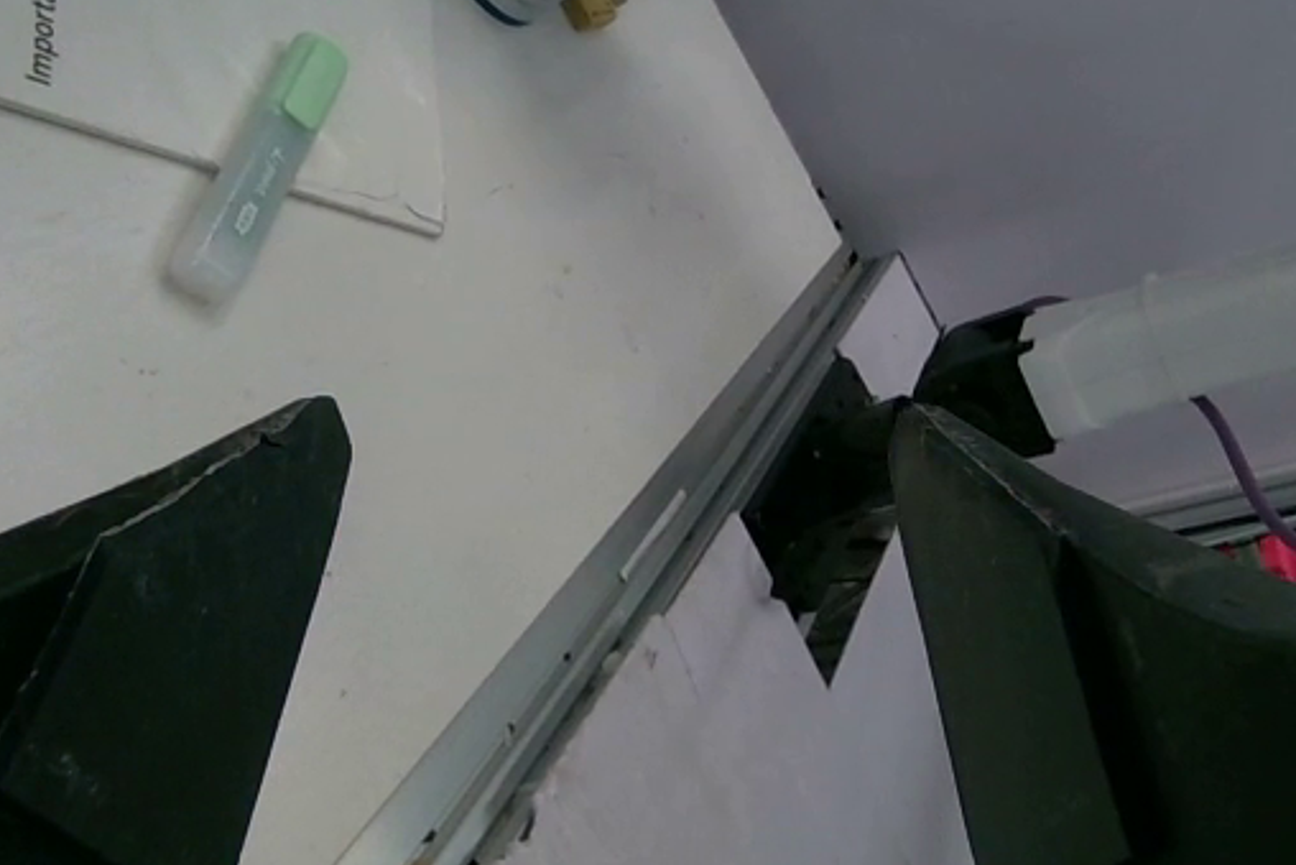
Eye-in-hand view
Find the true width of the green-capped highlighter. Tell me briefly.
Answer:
For the green-capped highlighter, the width is 0.022 metres.
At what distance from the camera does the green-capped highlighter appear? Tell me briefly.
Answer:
The distance from the camera to the green-capped highlighter is 0.328 metres.
